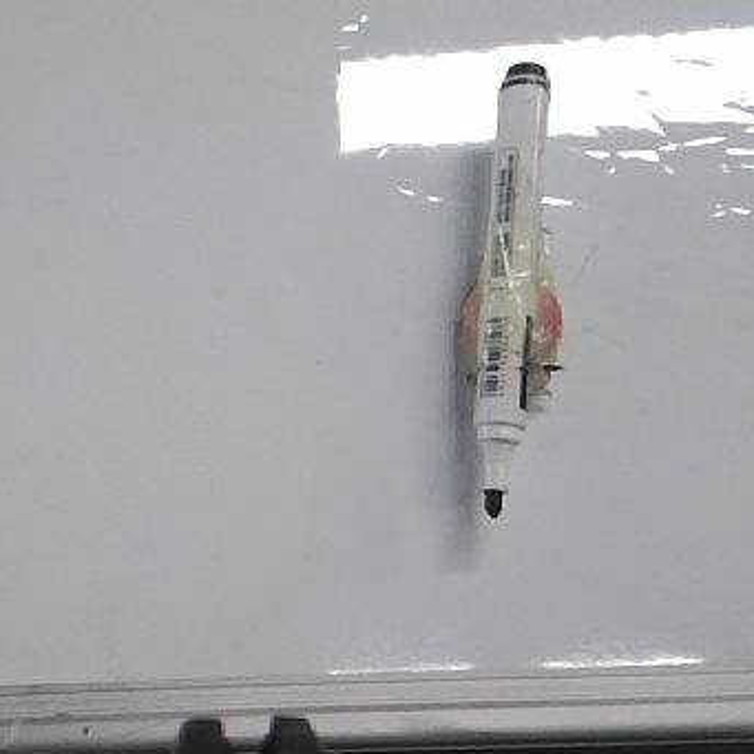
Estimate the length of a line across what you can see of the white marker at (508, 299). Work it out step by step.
True size ≈ 14.2 cm
Opposite edges: (500, 510), (519, 65)
Apparent size = √((519 − 500)² + (510 − 65)²) = 445 px
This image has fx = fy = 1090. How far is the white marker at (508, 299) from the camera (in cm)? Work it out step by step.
Distance from the camera = focal length × true size / apparent size = 1090 × 14.2 / 445 = 34.8 cm
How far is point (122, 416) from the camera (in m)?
0.330
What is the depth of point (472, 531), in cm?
32.2
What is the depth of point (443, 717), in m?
0.306
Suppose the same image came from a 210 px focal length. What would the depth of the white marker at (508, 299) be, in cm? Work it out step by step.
Distance from the camera = focal length × true size / apparent size = 210 × 14.2 / 445 = 6.7 cm
